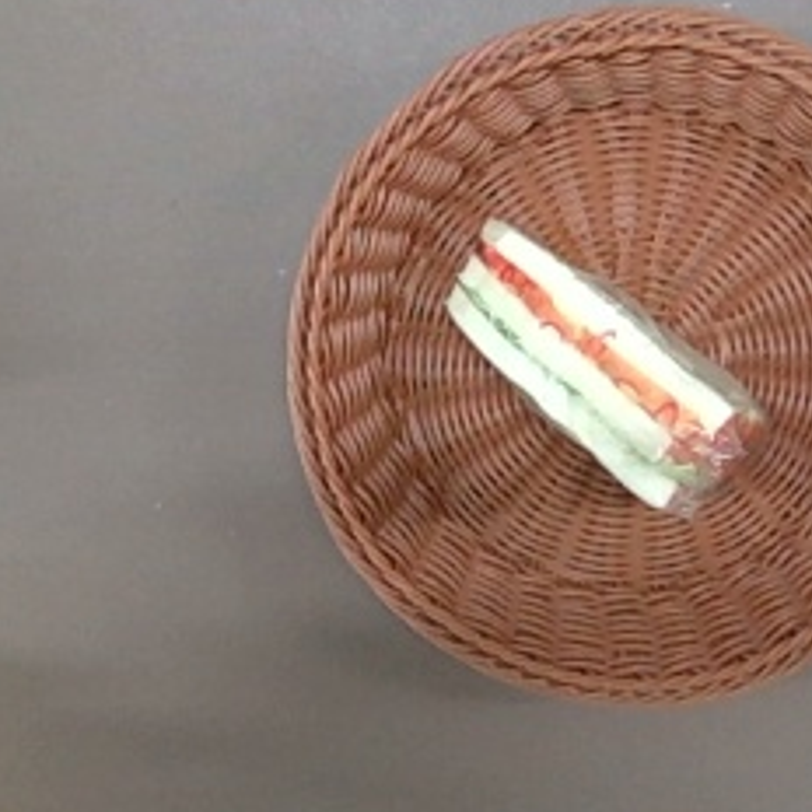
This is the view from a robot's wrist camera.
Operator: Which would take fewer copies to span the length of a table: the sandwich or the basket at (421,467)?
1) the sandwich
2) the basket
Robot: 2
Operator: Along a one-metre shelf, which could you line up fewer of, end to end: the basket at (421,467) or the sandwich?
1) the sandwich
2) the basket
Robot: 2
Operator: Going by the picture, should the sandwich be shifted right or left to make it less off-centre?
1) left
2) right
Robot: 1
